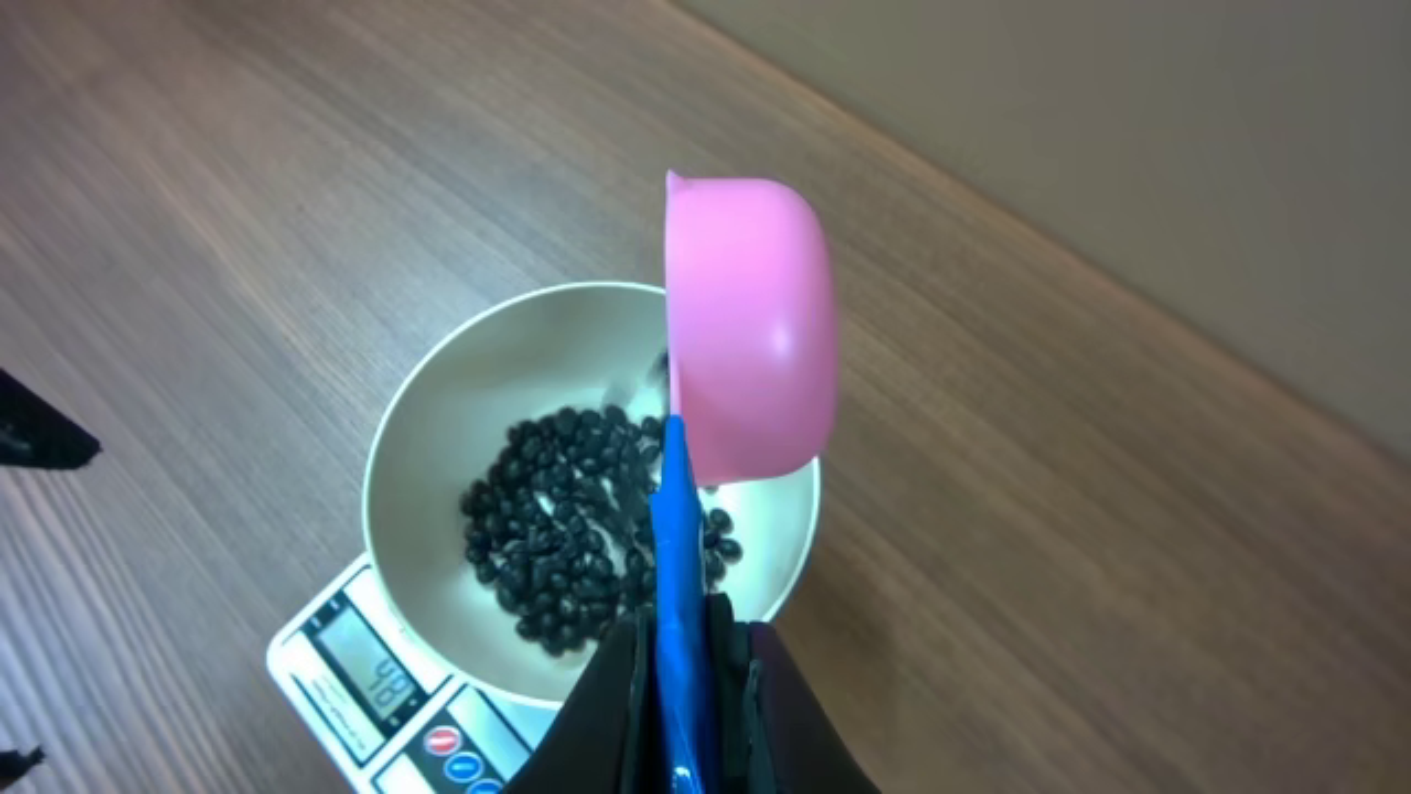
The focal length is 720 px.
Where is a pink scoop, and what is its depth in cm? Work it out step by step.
Location: (752, 318)
Opposite edges: (670, 329), (835, 322)
Span in pixels = √((835 - 670)² + (329 - 322)²) = 165 px
True span ≈ 3.2 cm
Depth = focal length · true span / span in pixels = 720 · 3.2 / 165 = 14.0 cm
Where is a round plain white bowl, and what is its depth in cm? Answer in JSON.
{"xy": [565, 340], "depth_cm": 32.0}
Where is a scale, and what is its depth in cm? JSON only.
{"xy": [419, 735], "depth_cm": 29.7}
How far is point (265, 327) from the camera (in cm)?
40.9
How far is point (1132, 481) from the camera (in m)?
0.372
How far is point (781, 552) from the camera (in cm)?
27.7
